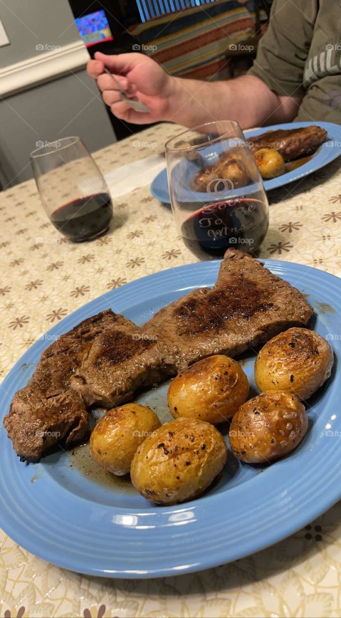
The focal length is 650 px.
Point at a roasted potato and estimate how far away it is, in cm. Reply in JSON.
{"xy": [178, 460], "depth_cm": 41.4}
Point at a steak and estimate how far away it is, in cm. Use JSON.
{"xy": [147, 350], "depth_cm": 53.3}
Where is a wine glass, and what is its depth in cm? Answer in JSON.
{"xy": [216, 189], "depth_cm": 58.9}
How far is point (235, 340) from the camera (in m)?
0.510
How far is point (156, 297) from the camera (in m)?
0.616
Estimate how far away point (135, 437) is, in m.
0.452
